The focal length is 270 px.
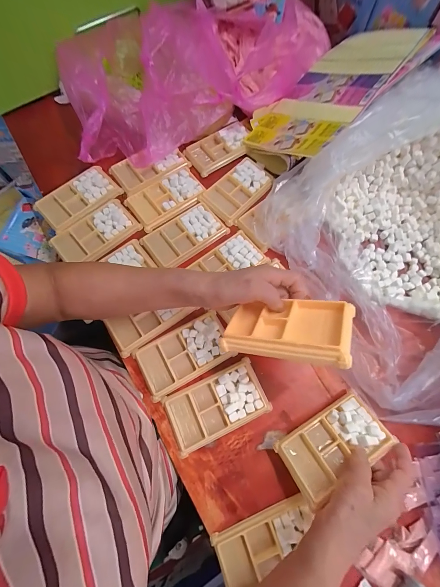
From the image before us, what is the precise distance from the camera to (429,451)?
0.360m

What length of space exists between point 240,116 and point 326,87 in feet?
0.582

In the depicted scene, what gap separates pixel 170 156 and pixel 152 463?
49.8 centimetres

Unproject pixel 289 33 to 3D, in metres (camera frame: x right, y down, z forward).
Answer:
(0.144, -0.531, 0.537)

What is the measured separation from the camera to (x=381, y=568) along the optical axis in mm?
321

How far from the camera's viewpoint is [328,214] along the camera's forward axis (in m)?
0.473

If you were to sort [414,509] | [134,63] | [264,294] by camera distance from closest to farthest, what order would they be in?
[264,294] → [414,509] → [134,63]

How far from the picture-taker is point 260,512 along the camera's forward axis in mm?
345

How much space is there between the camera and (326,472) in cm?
32.0

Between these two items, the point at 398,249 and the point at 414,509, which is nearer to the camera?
the point at 414,509

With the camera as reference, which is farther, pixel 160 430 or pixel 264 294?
pixel 160 430

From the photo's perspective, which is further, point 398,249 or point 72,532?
point 398,249

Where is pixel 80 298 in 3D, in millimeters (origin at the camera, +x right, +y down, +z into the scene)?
(-164, 5, 328)

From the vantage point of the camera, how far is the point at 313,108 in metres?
0.481

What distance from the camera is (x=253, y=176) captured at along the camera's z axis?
508 millimetres

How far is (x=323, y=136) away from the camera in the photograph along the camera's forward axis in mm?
439

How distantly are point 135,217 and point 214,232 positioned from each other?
148 mm

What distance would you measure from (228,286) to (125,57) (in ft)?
1.730

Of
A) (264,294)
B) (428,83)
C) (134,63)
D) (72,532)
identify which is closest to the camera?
(72,532)

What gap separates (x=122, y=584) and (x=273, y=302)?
0.262 metres

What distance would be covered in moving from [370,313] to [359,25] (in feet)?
2.205

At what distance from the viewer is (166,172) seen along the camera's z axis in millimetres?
512

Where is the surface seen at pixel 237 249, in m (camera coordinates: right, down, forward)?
(0.031, -0.075, 0.451)
